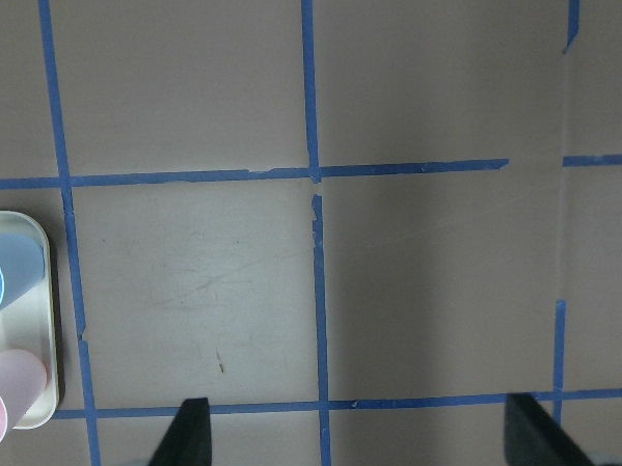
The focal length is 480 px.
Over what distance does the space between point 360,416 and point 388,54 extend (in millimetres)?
357

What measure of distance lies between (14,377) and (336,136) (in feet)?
1.20

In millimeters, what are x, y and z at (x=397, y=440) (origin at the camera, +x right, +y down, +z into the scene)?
(89, 215, 497)

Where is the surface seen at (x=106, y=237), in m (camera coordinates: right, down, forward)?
(-0.198, 0.004, 0.468)

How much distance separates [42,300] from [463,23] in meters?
0.48

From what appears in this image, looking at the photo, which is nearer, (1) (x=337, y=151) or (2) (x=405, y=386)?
(1) (x=337, y=151)

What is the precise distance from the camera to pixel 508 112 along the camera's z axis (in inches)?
17.58

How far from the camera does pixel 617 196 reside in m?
0.46

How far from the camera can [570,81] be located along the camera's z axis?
441 mm

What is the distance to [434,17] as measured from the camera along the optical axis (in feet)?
1.43

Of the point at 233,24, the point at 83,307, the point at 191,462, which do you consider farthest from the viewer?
the point at 83,307

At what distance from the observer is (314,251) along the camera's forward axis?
0.47m

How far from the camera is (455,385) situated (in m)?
0.49

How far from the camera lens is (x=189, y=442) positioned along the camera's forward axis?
123 millimetres

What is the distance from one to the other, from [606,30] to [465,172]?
0.587 ft

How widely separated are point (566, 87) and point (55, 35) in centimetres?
47.1

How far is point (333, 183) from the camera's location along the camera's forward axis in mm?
458

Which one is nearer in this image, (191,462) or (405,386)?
(191,462)

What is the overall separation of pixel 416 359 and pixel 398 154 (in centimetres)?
20.6

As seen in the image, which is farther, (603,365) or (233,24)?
(603,365)

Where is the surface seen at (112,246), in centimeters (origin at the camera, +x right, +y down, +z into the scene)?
(-19.2, 1.3, 47.0)

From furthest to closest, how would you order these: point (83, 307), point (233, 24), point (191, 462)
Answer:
point (83, 307)
point (233, 24)
point (191, 462)

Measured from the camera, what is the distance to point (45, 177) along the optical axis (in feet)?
1.51
